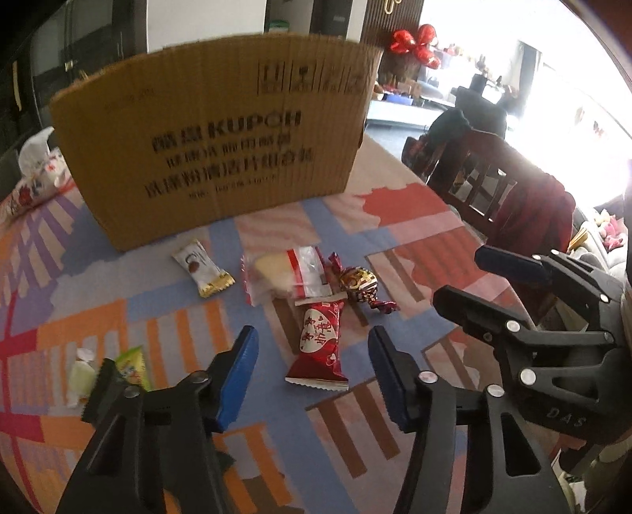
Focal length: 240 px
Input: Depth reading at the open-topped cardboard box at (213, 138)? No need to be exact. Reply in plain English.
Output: I'd say 13 centimeters.
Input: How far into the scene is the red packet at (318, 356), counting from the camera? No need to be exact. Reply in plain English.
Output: It's roughly 13 centimeters from the lens.
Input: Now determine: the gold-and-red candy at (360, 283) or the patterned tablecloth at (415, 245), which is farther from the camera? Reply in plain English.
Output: The patterned tablecloth, I'd say.
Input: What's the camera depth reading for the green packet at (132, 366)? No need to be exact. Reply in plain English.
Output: It's about 11 centimeters away.
